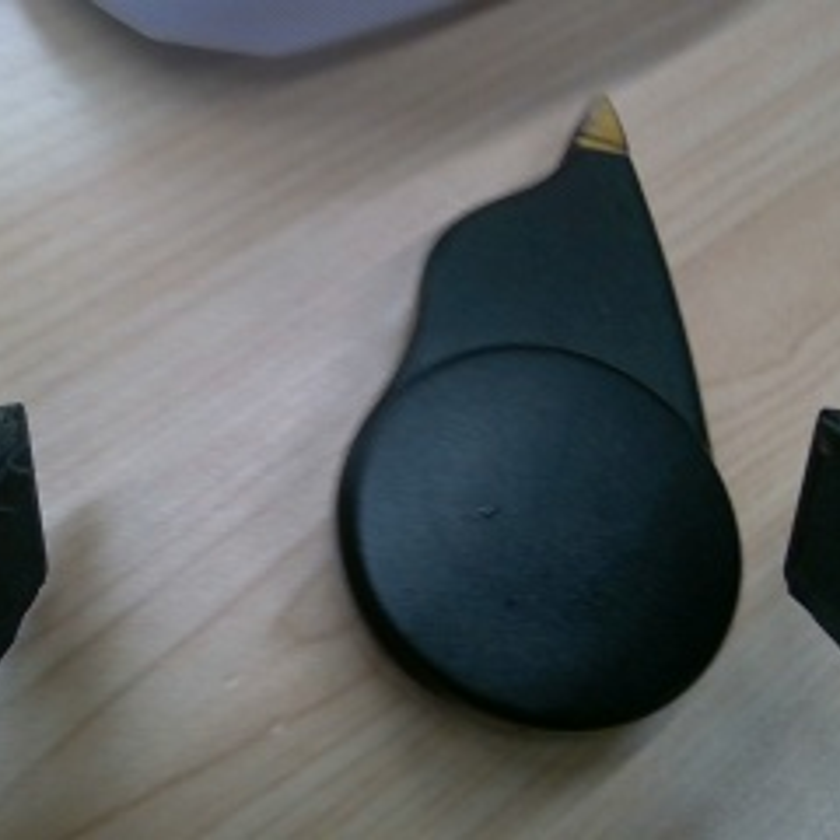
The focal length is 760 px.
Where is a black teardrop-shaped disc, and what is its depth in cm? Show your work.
Position in the image: (540, 533)
Edges: (344, 537), (736, 537)
Apparent span = 736 - 344 = 392 px
Physical span ≈ 4.7 cm
Distance from the camera = focal length × physical span / apparent span = 760 × 4.7 / 392 = 9.1 cm
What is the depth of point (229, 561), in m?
0.103
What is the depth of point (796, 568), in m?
0.085
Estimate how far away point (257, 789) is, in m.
0.093
